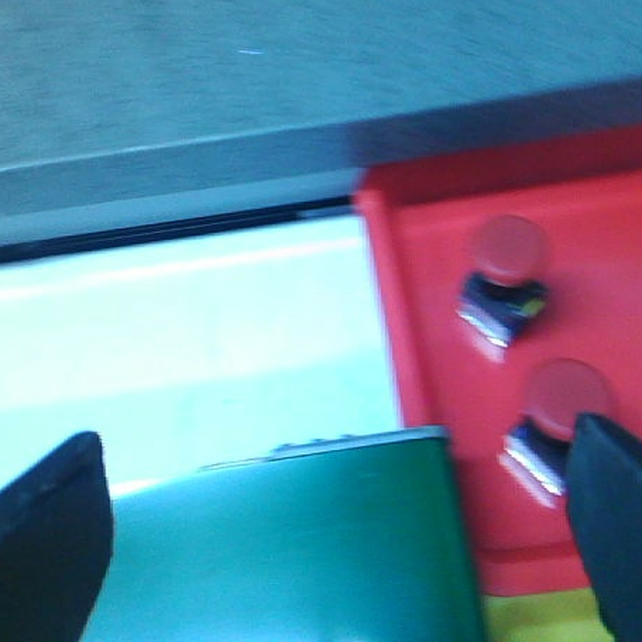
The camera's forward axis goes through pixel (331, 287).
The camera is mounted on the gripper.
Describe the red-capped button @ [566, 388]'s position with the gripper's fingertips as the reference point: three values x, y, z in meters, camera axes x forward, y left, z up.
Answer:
[0.183, -0.098, -0.012]
